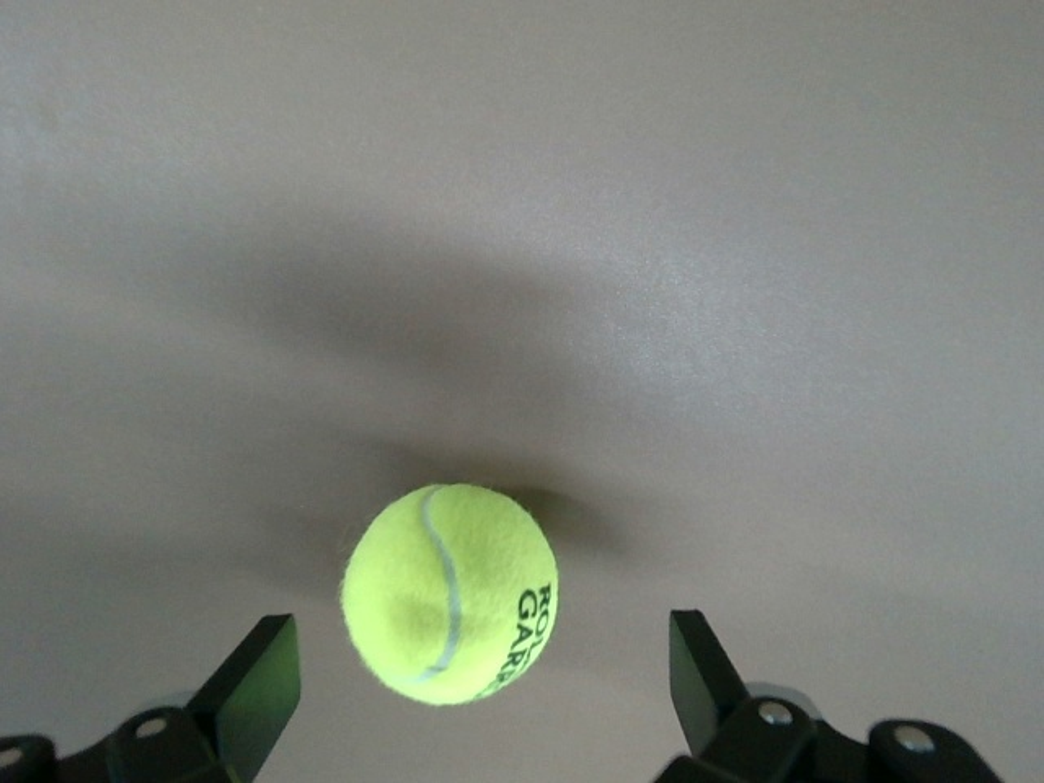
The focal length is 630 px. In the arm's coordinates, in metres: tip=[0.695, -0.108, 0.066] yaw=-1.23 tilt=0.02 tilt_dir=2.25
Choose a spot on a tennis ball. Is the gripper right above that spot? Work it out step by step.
Tennis ball: pixel (451, 575)
Going straight down, the gripper lands at: (486, 608)
Error right in the image ≈ -0.010 m
Error up in the image ≈ 0.009 m
Image right, in the arm's axes = (cos(yaw), sin(yaw)) = (cos(-1.23), sin(-1.23)) = (0.334, -0.942)
Image up, in the arm's axes = (-sin(yaw), cos(yaw)) = (0.942, 0.334)
Move = error right × image right + error up × image up = -0.010 × (0.334, -0.942) + 0.009 × (0.942, 0.334) = (0.005, 0.012) m
New position = tip + move = (0.695, -0.108) + (0.005, 0.012) = (0.700, -0.096) m
Distance to move = √(0.005² + 0.012²) = 0.013 m
Lined up (within 0.02 m)? 0.013 < 0.02, so yes
